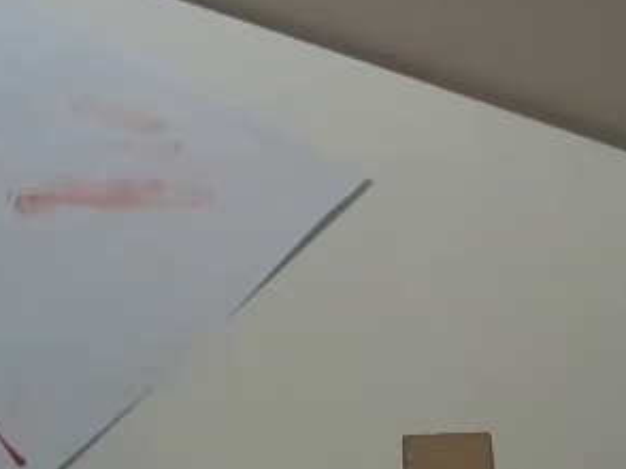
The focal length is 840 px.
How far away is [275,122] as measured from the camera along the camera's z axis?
1.260 ft

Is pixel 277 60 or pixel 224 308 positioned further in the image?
pixel 277 60

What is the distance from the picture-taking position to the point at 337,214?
0.35 metres

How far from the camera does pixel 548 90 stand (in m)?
0.41

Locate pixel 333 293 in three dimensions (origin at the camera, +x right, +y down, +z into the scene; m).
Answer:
(0.008, 0.022, 0.318)

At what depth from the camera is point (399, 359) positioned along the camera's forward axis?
29.8 cm

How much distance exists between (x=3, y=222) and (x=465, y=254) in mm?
177

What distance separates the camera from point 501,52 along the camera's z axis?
0.41 m

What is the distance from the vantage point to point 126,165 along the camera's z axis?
35.9 cm

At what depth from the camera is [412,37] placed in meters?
0.42

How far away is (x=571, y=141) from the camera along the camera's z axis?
1.277ft

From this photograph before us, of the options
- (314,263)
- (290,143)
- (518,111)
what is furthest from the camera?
(518,111)

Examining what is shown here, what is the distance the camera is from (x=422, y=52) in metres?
0.43

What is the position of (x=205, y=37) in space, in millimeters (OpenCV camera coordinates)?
(-51, -96, 429)

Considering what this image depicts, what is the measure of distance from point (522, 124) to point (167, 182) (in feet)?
0.55

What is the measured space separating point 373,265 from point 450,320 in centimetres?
3.8

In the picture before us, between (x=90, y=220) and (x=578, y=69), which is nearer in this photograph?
(x=90, y=220)

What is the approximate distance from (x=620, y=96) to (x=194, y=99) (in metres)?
0.20

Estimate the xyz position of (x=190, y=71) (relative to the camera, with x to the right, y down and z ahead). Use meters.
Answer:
(-0.055, -0.075, 0.407)

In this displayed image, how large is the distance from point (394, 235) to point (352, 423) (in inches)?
3.51

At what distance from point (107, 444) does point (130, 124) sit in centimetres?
15.4

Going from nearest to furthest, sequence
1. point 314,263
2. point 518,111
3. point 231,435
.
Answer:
point 231,435 < point 314,263 < point 518,111

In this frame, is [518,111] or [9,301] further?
[518,111]
